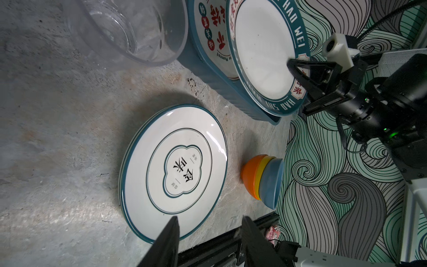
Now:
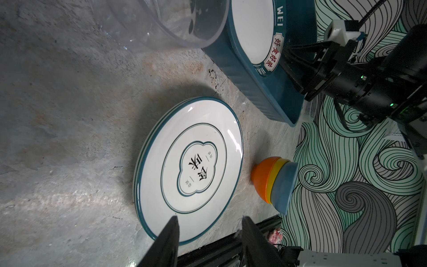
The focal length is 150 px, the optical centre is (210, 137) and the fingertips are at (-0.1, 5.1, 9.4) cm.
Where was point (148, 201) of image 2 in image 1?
[134, 204]
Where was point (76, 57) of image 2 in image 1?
[59, 79]
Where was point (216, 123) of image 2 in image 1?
[197, 127]
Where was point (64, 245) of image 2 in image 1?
[57, 249]
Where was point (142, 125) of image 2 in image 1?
[125, 134]
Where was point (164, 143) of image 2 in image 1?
[146, 149]
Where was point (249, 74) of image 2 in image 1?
[223, 81]
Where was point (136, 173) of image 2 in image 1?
[120, 178]
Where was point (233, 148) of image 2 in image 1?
[216, 150]
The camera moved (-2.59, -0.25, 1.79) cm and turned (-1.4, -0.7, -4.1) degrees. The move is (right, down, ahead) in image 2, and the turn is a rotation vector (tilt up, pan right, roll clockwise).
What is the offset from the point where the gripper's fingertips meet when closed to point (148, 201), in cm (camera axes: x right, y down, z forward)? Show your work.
In image 1: (134, 204)
Lens distortion: small
Without the rotation = (134, 204) rotated by (1.4, 0.7, 4.1) degrees = (133, 194)
Disparity in x = 133 - 148 = -15 px
Pixels from centre = 133 - 210 = -77 px
Depth = (focal length * move right - pixels from centre * move ahead) / disparity = (150 * (-2.59) - (-77) * 1.79) / (-15) = (-388.5 - (-137.83)) / (-15) = -250.67 / (-15) = 16.7 cm
Right of the camera ~ -6.9 cm
Down from the camera ~ 6.7 cm
From the fingertips = (right, down, depth) - fingertips = (-6.9, 6.7, 16.7) - (-0.1, 5.1, 9.4) = (-6.8, 1.6, 7.3) cm
Is that point where the fingertips would close? no
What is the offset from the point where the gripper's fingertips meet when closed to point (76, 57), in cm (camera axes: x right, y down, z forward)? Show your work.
In image 1: (59, 79)
Lens distortion: small
Without the rotation = (59, 79) rotated by (1.4, 0.7, 4.1) degrees = (66, 65)
Disparity in x = 66 - 76 = -10 px
Pixels from centre = 66 - 210 = -144 px
Depth = (focal length * move right - pixels from centre * move ahead) / disparity = (150 * (-2.59) - (-144) * 1.79) / (-10) = (-388.5 - (-257.76)) / (-10) = -130.74 / (-10) = 13.1 cm
Right of the camera ~ -11.7 cm
Down from the camera ~ -6.5 cm
From the fingertips = (right, down, depth) - fingertips = (-11.7, -6.5, 13.1) - (-0.1, 5.1, 9.4) = (-11.6, -11.6, 3.7) cm
Is that point where the fingertips would close? no
